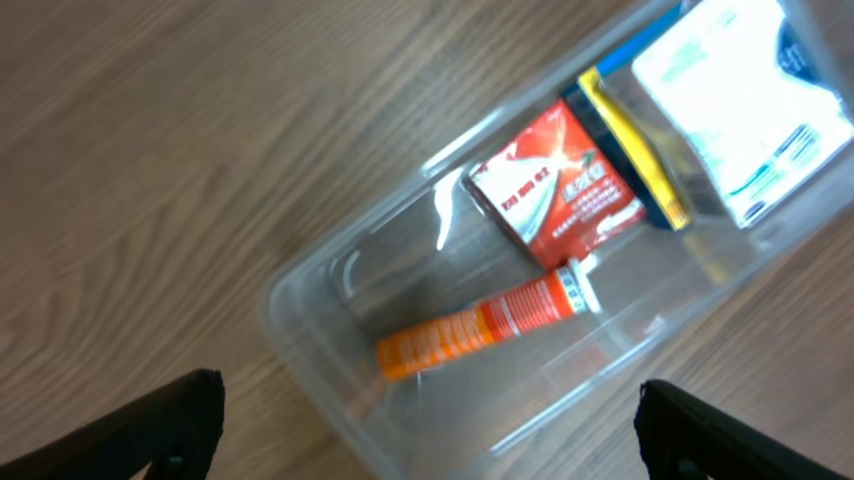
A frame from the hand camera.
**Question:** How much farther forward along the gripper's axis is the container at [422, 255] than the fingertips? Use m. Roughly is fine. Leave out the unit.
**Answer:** 0.19

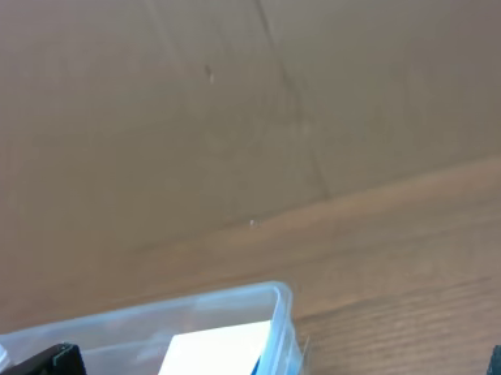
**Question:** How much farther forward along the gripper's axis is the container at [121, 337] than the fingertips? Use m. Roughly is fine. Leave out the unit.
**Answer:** 0.22

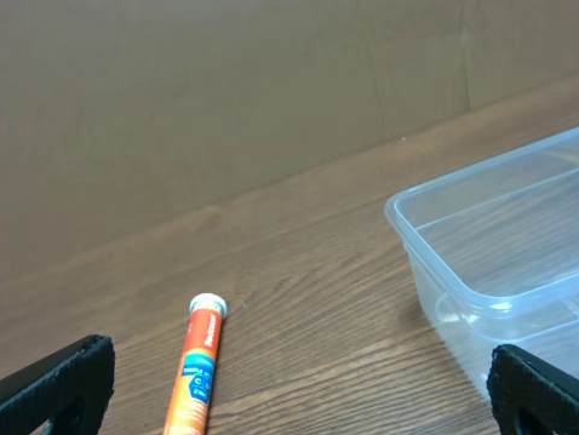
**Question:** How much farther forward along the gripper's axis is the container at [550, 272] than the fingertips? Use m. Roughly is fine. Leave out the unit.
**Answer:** 0.19

